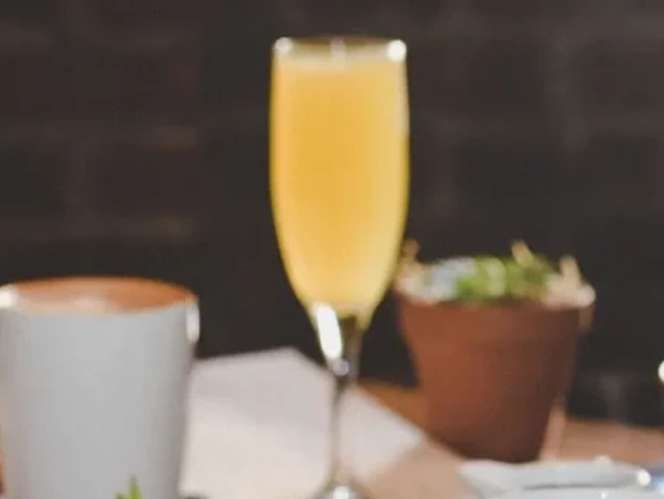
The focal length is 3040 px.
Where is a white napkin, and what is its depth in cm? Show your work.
Position in the image: (293, 444)
Endpoints: (192, 419), (462, 484)
Span in pixels = √((462 − 192)² + (484 − 419)²) = 278 px
Actual span ≈ 12.2 cm
Depth = focal length × actual span ÷ span in pixels = 3040 × 12.2 ÷ 278 = 133.4 cm
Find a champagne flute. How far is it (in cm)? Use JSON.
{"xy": [339, 226], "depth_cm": 127.7}
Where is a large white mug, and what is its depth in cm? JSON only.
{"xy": [72, 401], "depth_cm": 114.1}
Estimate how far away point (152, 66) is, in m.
1.787
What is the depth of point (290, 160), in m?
1.292
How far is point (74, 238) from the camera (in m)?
1.801
